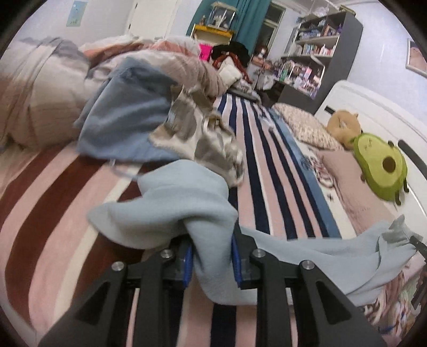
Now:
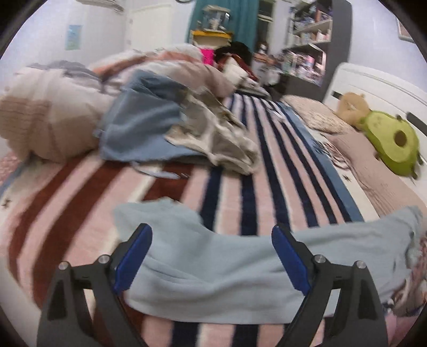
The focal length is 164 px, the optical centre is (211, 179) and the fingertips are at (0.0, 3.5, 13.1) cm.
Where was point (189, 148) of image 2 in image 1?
[172, 151]
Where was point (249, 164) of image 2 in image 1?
[234, 175]
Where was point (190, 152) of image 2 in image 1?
[172, 156]
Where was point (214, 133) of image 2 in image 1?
[202, 139]
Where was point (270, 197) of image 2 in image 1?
[252, 212]
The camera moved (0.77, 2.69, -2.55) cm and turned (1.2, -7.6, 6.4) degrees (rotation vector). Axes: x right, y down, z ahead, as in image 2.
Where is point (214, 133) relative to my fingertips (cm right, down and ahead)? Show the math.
In image 1: (202, 139)
Lens distortion: small
Without the rotation = (202, 139) rotated by (-1.2, 7.6, -6.4) degrees = (220, 143)
Disparity in y = 143 − 133 = 10 px
Pixels from centre = 143 − 179 = -36 px
Depth = (focal length × move down − pixels from centre × move ahead) / disparity = (164 × 2.69 − (-36) × (-2.55)) / 10 = (441.16 − 91.8) / 10 = 349.36 / 10 = 34.9 cm
Right of the camera ≈ 0.7 cm
Down from the camera ≈ -10.1 cm
From the fingertips = (right, down, depth) − fingertips = (0.7, -10.1, 34.9) − (0.0, 3.5, 13.1) = (0.7, -13.6, 21.8) cm
Between the fingers? no
